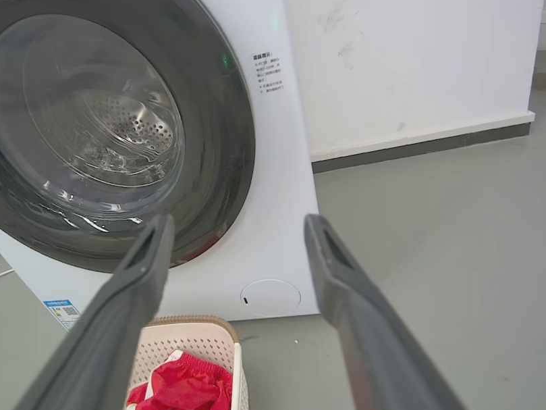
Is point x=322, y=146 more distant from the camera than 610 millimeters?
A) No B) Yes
B

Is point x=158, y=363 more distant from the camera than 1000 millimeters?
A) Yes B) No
B

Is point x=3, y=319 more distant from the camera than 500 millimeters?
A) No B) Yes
B

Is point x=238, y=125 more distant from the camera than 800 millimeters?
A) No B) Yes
A

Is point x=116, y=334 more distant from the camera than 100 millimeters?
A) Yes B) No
B

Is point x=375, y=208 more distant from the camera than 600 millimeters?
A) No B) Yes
B

